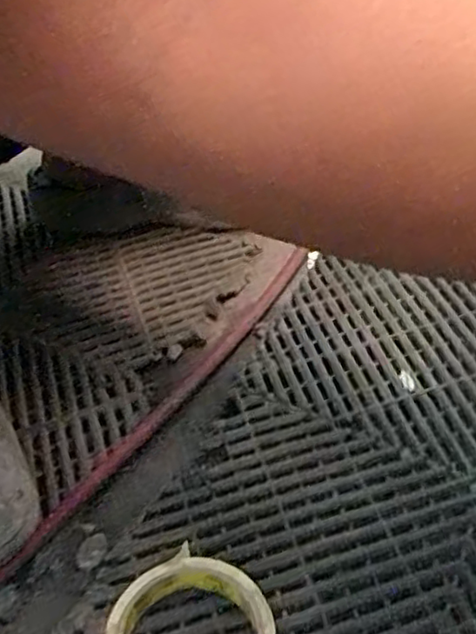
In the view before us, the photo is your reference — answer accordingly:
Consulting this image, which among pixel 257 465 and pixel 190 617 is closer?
pixel 190 617

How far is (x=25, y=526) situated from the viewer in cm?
44.9

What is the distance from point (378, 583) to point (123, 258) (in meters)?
0.389

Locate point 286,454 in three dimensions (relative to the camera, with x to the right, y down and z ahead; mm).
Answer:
(36, 100, 500)

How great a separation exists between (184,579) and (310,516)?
3.73 inches

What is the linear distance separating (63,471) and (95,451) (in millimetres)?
27

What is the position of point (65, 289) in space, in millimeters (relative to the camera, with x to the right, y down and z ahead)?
(-168, -28, 655)

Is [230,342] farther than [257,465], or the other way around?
[230,342]

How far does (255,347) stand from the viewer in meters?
0.578

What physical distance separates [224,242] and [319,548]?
1.114ft

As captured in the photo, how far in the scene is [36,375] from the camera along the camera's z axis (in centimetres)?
58.2

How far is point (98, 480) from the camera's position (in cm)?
50.7

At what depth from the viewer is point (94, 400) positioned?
1.825ft

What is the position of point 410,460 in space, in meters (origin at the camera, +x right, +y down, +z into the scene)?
(0.125, 0.103, 0.493)

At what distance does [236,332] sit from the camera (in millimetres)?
601

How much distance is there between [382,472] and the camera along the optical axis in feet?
1.598

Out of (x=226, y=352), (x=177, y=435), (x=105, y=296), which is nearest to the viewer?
(x=177, y=435)

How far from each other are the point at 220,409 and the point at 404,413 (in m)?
0.142

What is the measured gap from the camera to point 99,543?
0.470 meters

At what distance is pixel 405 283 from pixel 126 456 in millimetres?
292

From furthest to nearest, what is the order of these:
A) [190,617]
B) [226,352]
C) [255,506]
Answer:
[226,352] > [255,506] > [190,617]

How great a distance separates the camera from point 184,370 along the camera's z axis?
569 mm

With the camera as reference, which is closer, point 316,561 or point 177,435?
point 316,561
